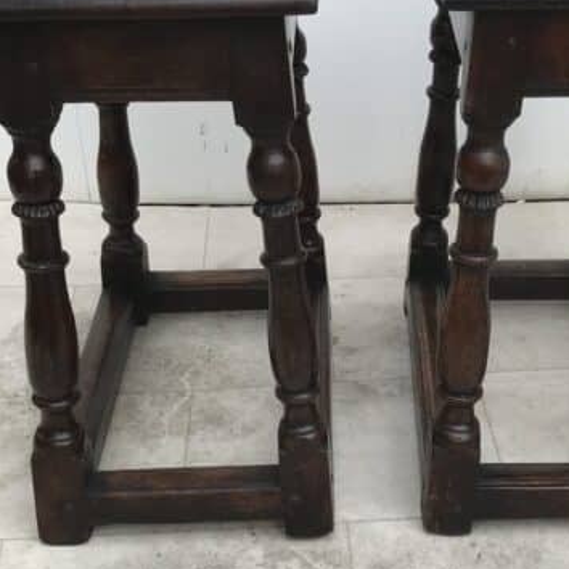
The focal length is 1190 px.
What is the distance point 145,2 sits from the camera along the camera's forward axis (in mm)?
1257

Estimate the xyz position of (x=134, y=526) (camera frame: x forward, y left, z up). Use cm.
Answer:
(160, 20, -32)

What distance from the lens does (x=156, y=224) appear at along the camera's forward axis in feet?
8.16

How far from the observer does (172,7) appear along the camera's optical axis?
4.12 ft

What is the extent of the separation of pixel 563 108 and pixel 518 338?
0.67 m

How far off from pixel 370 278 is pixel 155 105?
0.60 meters

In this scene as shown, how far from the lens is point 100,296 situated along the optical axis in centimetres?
208

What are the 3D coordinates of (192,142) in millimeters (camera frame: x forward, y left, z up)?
(2509, 191, 294)

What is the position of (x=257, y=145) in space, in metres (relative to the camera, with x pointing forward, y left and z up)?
(1.36, 0.03, 0.16)

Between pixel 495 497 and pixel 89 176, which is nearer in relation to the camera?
pixel 495 497

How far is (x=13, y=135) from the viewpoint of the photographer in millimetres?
1377

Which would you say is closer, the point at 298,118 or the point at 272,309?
the point at 272,309

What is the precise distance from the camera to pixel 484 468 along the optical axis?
1535 millimetres

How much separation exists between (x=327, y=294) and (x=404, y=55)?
63 centimetres

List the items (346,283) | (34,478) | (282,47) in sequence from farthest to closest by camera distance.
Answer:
(346,283) → (34,478) → (282,47)

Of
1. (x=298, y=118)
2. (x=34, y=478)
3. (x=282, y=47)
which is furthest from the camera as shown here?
(x=298, y=118)

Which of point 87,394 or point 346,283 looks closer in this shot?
point 87,394

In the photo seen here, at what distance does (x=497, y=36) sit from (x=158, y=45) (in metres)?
0.36

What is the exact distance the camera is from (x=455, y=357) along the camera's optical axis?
4.80 ft

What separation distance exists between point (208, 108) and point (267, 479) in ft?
3.66

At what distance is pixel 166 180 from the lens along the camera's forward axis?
2.55 metres

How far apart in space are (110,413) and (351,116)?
94 cm

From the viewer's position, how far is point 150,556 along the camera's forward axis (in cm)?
154
